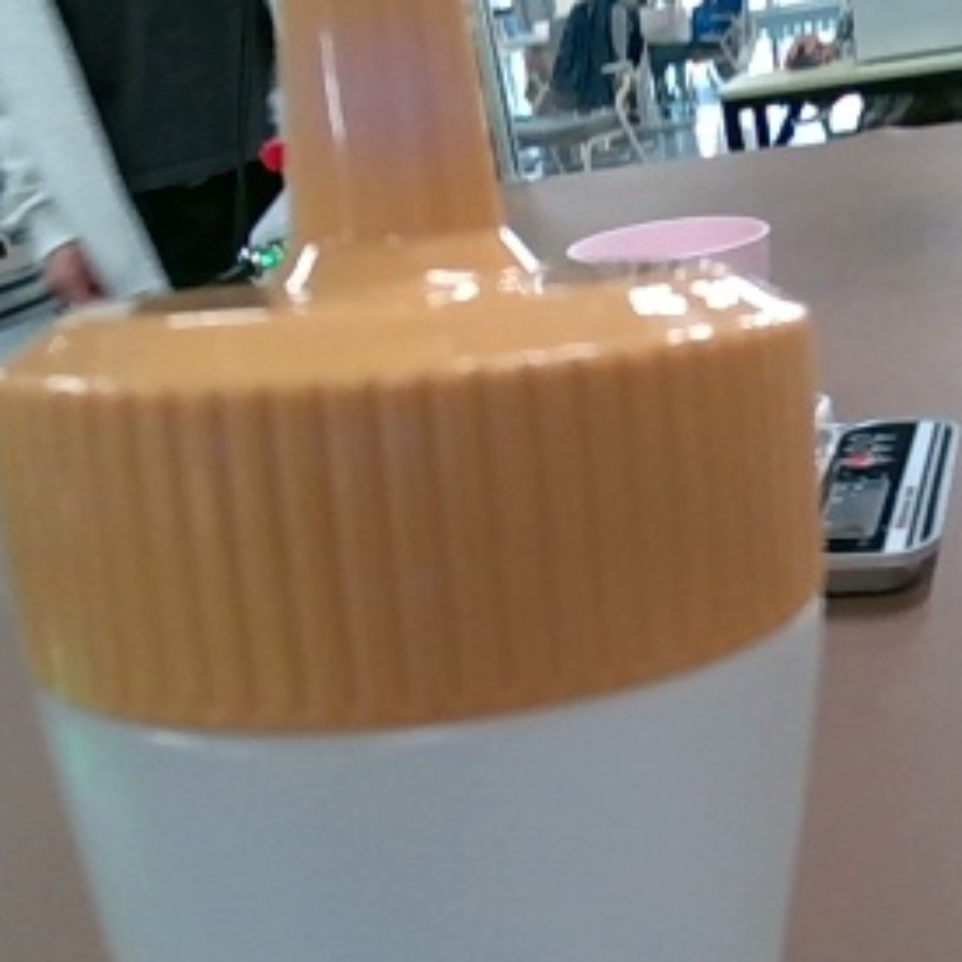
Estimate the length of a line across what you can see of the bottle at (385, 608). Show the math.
True span ~ 4.4 cm
Edge pixels: (22, 608), (816, 608)
Span in the image = 816 - 22 = 794 px
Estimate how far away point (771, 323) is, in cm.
7.4
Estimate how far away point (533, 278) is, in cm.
7.7
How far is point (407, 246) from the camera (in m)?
0.077
